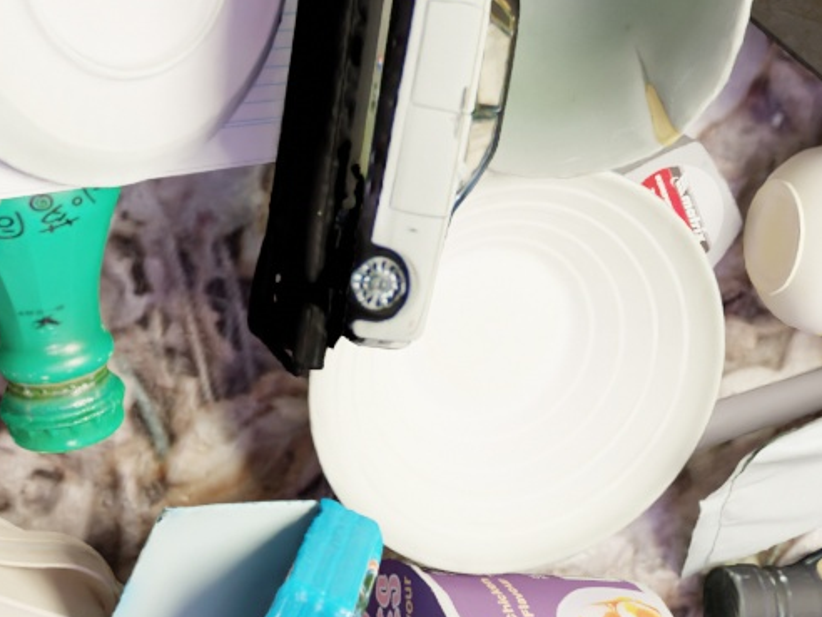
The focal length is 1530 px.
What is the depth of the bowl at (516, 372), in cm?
63.1
